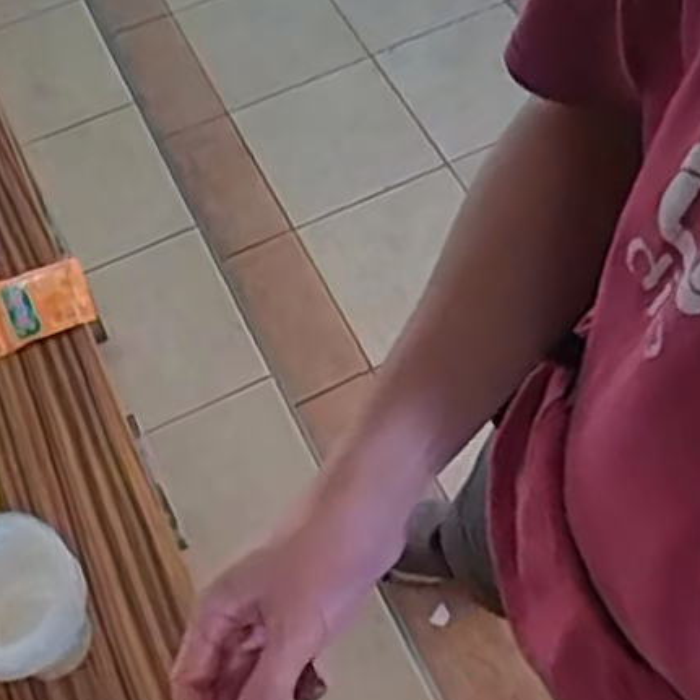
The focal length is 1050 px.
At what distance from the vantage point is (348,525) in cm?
52.6

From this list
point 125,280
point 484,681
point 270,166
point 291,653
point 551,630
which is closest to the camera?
point 291,653

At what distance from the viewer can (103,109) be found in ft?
5.900

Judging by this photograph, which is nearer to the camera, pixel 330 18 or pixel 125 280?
pixel 125 280

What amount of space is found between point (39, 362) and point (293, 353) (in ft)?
2.466

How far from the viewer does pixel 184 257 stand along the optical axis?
1.633m

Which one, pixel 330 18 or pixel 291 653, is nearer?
pixel 291 653

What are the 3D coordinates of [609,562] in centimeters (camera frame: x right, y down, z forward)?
(10.5, 8.5, 43.5)

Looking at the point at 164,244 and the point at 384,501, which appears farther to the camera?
the point at 164,244

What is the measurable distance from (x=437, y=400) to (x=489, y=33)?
158.9 centimetres

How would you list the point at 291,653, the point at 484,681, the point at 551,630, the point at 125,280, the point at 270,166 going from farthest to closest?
the point at 270,166, the point at 125,280, the point at 484,681, the point at 551,630, the point at 291,653

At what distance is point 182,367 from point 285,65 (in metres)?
0.712

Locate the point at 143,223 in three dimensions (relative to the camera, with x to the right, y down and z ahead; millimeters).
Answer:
(-334, -204, 1671)

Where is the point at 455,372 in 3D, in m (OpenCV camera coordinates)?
(0.052, 0.011, 0.525)

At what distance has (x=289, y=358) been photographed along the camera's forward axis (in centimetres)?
158.9

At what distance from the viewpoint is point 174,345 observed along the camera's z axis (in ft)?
5.051

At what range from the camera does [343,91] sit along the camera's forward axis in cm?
190.9

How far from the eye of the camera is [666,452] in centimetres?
37.7

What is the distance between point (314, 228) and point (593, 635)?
4.196ft

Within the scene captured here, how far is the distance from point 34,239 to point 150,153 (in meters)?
0.809

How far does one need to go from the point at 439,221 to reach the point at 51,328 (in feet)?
3.198

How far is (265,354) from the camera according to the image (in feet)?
5.120

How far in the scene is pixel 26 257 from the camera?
3.229ft
